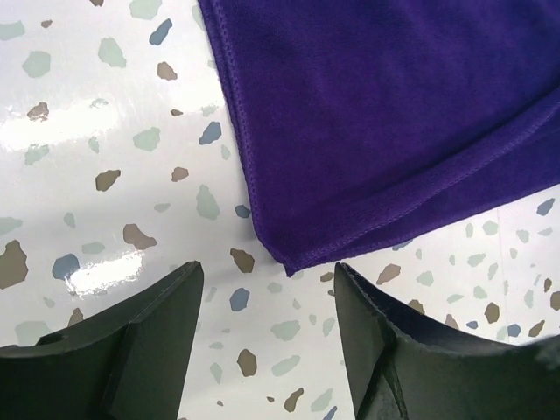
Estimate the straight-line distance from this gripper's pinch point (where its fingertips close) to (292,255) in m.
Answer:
0.066

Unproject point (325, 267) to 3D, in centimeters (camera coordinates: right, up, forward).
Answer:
(2.7, -3.7, 22.9)

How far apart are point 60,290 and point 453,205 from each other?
0.258 m

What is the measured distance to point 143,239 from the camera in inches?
7.68

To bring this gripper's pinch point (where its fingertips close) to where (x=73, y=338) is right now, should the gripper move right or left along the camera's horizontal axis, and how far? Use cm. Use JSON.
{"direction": "left", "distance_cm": 3.7}

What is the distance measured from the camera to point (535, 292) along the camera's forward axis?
0.288 m

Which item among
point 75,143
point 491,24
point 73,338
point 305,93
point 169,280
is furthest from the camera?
point 491,24

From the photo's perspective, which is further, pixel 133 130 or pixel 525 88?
pixel 525 88

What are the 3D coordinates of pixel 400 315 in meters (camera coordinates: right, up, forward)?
(0.030, -0.027, 0.088)

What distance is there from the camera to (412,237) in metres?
0.242

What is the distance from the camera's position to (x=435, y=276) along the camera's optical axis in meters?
0.256

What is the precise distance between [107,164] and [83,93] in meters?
0.038

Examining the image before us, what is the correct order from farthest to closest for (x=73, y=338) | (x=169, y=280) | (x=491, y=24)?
(x=491, y=24), (x=169, y=280), (x=73, y=338)

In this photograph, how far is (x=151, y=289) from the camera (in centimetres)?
10.8

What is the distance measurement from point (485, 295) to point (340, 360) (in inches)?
5.16

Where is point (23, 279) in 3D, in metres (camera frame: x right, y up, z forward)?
(-0.141, -0.036, 0.181)

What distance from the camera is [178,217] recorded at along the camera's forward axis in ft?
0.651

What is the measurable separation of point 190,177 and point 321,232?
88 mm

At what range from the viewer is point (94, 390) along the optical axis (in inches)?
2.52

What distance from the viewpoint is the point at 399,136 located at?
8.76 inches

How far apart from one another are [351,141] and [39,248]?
188mm

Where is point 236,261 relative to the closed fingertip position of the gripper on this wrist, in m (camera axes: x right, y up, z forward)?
(-0.022, -0.006, 0.064)

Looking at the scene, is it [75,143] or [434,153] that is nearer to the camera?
[75,143]

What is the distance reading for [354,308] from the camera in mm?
110

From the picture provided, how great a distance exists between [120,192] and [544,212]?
317 millimetres

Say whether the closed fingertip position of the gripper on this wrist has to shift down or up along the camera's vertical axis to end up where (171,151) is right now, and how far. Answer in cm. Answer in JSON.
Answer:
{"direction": "up", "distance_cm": 5.9}
